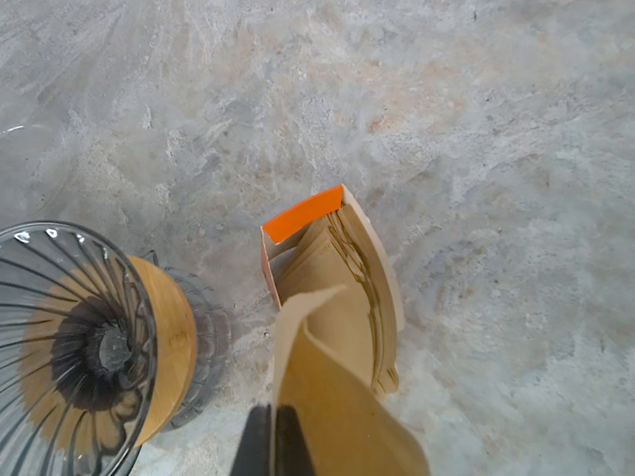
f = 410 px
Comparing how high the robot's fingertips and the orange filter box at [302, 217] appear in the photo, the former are lower.
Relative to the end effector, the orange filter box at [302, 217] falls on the right.
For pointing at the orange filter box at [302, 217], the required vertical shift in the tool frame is down.
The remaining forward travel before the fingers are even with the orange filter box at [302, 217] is 5.8 in.
